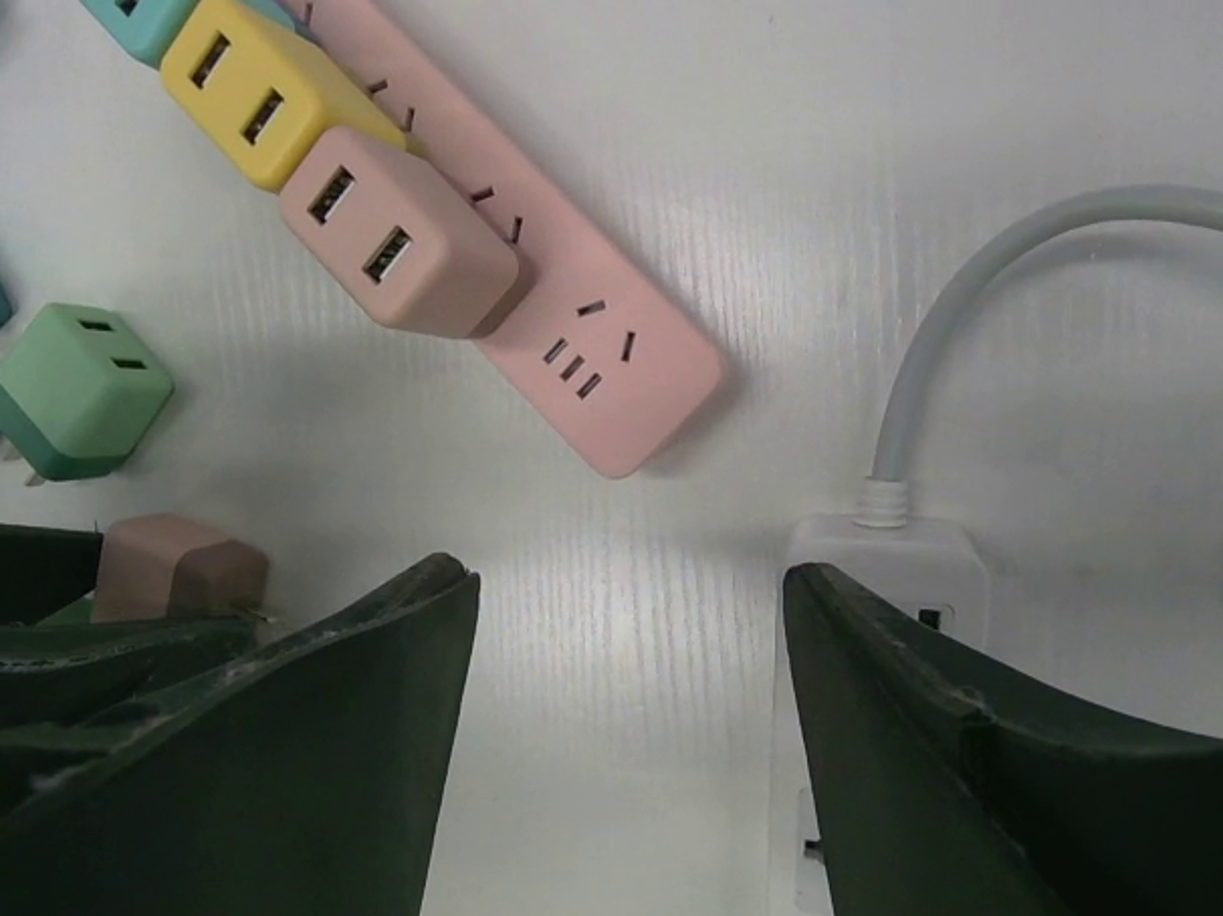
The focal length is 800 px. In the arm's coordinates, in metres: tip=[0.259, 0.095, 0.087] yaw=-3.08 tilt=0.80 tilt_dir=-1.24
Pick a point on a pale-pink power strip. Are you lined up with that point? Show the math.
Pale-pink power strip: pixel (590, 307)
Going straight down, the gripper lands at: (705, 514)
Error right in the picture ≈ -0.025 m
Error up in the picture ≈ 0.057 m
Picture right, in the arm's axes = (cos(yaw), sin(yaw)) = (cos(-3.08), sin(-3.08)) = (-0.998, -0.062)
Picture up, in the arm's axes = (-sin(yaw), cos(yaw)) = (0.062, -0.998)
Move = error right × picture right + error up × picture up = -0.025 × (-0.998, -0.062) + 0.057 × (0.062, -0.998) = (0.028, -0.055) m
Target = tip + move = (0.259, 0.095) + (0.028, -0.055) = (0.287, 0.040) m
Length of the move = √(0.028² + (-0.055)²) = 0.062 m
Lined up (within 0.02 m)? 0.062 ≥ 0.02, so no
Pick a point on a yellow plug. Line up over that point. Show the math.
Yellow plug: pixel (253, 81)
Going straight down, the gripper lands at: (705, 514)
Error right in the picture ≈ -0.085 m
Error up in the picture ≈ 0.100 m
Picture right, in the arm's axes = (cos(yaw), sin(yaw)) = (cos(-3.08), sin(-3.08)) = (-0.998, -0.062)
Picture up, in the arm's axes = (-sin(yaw), cos(yaw)) = (0.062, -0.998)
Move = error right × picture right + error up × picture up = -0.085 × (-0.998, -0.062) + 0.100 × (0.062, -0.998) = (0.091, -0.095) m
Target = tip + move = (0.259, 0.095) + (0.091, -0.095) = (0.350, 0.000) m
Length of the move = √(0.091² + (-0.095)²) = 0.132 m
Lined up already (within 0.02 m)? 0.132 ≥ 0.02, so no
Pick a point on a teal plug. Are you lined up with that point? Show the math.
Teal plug: pixel (83, 384)
Going straight down, the gripper lands at: (705, 514)
Error right in the picture ≈ -0.192 m
Error up in the picture ≈ 0.037 m
Picture right, in the arm's axes = (cos(yaw), sin(yaw)) = (cos(-3.08), sin(-3.08)) = (-0.998, -0.062)
Picture up, in the arm's axes = (-sin(yaw), cos(yaw)) = (0.062, -0.998)
Move = error right × picture right + error up × picture up = -0.192 × (-0.998, -0.062) + 0.037 × (0.062, -0.998) = (0.194, -0.025) m
Target = tip + move = (0.259, 0.095) + (0.194, -0.025) = (0.453, 0.070) m
Length of the move = √(0.194² + (-0.025)²) = 0.196 m
Lined up (within 0.02 m)? 0.196 ≥ 0.02, so no
